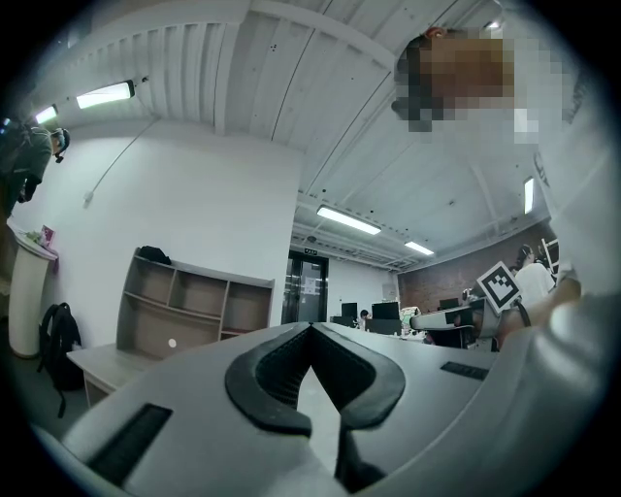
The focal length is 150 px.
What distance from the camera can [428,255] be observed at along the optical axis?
3818mm

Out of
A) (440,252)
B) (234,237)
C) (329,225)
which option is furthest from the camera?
(440,252)

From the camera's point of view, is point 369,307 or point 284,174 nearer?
point 284,174

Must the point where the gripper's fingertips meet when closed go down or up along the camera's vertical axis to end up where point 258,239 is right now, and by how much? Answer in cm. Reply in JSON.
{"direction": "up", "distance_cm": 11.2}

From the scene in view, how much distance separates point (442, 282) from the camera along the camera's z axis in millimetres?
3381

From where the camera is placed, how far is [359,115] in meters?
1.12

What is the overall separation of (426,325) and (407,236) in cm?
369.0

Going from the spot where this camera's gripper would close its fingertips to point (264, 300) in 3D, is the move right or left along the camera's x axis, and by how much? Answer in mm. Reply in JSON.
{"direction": "left", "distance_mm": 299}

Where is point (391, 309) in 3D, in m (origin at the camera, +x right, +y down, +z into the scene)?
(1.338, 1.011, 2.098)

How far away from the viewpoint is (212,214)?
91.7cm

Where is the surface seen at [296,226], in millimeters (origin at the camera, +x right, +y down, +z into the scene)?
(-263, -416, 2869)

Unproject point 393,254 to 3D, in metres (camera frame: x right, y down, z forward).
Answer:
(2.414, 0.211, 3.861)

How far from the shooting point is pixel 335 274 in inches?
162.84

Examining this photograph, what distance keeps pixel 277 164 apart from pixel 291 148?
1.320 ft

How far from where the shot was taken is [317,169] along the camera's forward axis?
181.6 cm

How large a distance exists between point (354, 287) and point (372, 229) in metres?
2.48

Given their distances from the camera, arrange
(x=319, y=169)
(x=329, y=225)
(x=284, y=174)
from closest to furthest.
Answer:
1. (x=284, y=174)
2. (x=319, y=169)
3. (x=329, y=225)

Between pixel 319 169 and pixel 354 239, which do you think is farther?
pixel 354 239

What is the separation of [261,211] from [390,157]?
1.66 meters

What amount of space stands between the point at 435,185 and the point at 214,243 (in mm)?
2831

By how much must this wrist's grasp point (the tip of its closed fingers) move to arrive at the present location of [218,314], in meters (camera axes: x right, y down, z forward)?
(-0.549, 0.344, 0.633)

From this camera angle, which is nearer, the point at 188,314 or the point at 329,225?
the point at 188,314

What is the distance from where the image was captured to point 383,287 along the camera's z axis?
181.36 inches

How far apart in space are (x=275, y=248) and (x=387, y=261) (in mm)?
4472

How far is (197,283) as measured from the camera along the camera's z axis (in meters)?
0.75

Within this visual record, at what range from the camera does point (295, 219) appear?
2926mm

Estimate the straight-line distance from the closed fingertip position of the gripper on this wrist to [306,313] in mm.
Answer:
3834
